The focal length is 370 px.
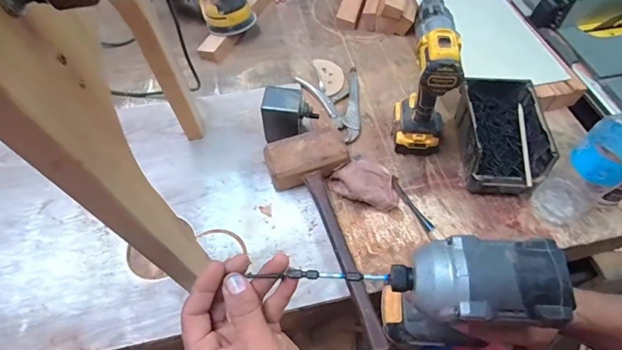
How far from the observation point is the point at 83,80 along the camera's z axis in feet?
0.970

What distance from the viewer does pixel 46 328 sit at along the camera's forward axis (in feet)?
1.862

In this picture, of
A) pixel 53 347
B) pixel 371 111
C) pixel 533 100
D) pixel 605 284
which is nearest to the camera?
pixel 53 347

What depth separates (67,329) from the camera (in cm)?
56.8

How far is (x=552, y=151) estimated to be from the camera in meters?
0.595

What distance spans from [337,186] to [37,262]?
515mm

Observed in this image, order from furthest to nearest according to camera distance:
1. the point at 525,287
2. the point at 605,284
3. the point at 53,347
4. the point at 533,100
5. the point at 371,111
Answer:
the point at 605,284 → the point at 371,111 → the point at 533,100 → the point at 53,347 → the point at 525,287

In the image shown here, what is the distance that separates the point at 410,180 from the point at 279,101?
0.287 m

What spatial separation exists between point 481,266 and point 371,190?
16.14 inches

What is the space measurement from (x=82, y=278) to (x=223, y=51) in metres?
0.570

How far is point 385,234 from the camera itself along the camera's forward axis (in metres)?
0.637

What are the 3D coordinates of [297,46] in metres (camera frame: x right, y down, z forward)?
(-0.034, -0.329, 0.930)

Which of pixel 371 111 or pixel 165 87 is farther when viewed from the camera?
pixel 371 111

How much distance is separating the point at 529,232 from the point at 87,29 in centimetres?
68.9

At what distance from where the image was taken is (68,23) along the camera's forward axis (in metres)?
0.293

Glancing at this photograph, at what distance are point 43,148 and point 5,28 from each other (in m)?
0.075

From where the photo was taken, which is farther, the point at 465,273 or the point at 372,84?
the point at 372,84

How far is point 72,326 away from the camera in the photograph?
56.9 centimetres

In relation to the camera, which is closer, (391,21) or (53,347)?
(53,347)

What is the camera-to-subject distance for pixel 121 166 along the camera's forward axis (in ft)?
1.121

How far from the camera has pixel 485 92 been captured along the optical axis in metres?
0.690

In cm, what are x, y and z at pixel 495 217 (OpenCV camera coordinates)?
(32.7, 7.5, 64.2)

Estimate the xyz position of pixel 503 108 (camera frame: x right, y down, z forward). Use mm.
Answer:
(363, -125, 676)
